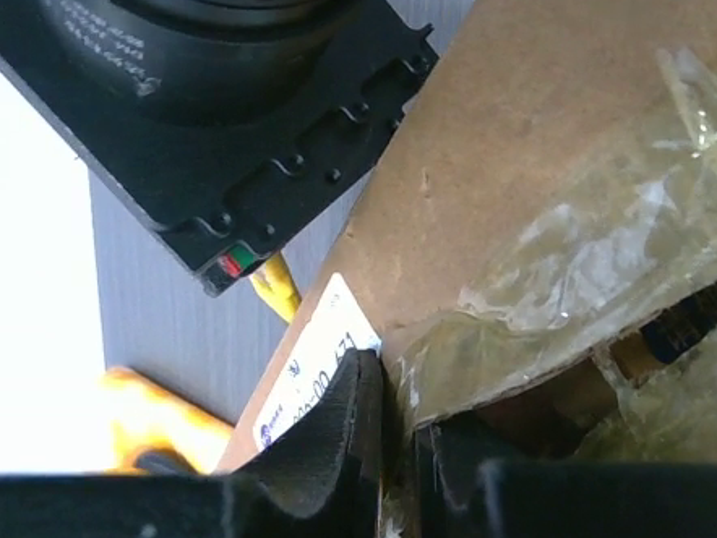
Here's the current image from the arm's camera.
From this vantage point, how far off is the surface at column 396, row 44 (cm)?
15.2 centimetres.

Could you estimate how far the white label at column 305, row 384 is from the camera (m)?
0.171 metres.

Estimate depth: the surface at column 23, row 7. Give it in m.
0.125 metres.

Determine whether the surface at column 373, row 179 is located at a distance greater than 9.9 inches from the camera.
No.

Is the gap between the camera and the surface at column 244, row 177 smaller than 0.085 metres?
No.

